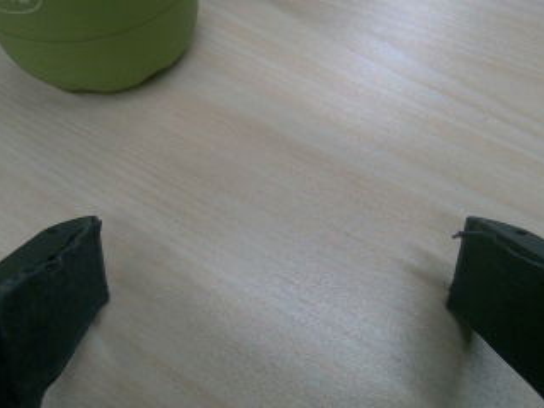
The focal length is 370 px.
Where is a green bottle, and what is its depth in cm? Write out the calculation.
Position in the image: (87, 45)
Edges: (0, 45), (187, 45)
Size in the image = 187 - 0 = 187 px
True size ≈ 5.8 cm
Distance = focal length × true size / size in the image = 370 × 5.8 / 187 = 11.5 cm
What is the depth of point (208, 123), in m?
0.125
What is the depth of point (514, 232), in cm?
7.5
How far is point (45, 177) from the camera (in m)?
0.115
